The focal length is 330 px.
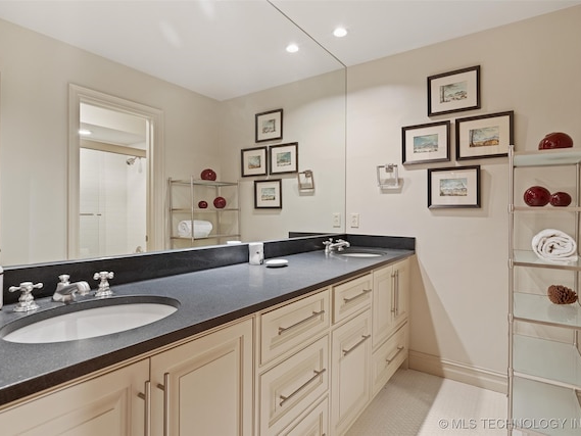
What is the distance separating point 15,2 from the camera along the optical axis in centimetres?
112

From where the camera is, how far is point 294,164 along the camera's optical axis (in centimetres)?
245

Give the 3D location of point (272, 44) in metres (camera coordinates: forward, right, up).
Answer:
(2.19, -0.12, 1.15)

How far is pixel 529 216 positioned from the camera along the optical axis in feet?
6.50

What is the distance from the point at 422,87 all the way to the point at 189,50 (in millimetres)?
1608

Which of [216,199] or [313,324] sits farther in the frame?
[216,199]

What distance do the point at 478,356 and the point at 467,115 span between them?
1621 millimetres

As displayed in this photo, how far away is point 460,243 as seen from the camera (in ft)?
7.33

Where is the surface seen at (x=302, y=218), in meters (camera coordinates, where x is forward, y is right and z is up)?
(2.51, 0.09, 0.00)

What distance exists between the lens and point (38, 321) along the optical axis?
988mm

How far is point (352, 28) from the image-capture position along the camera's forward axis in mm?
2159

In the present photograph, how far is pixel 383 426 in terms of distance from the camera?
70.9 inches

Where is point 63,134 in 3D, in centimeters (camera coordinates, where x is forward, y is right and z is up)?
(123, -83, 31)

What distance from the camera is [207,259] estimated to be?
5.63 feet

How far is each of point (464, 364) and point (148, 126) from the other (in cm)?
243

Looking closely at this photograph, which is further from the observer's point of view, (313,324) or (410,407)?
(410,407)

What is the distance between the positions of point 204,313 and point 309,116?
195 centimetres

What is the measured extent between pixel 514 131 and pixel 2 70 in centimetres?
252

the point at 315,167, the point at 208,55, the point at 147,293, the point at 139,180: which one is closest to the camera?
the point at 147,293

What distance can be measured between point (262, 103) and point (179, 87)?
26.8 inches

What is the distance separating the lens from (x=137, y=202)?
1.44 meters

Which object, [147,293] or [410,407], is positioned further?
[410,407]

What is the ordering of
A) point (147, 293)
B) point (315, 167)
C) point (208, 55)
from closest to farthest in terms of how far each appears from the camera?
point (147, 293)
point (208, 55)
point (315, 167)
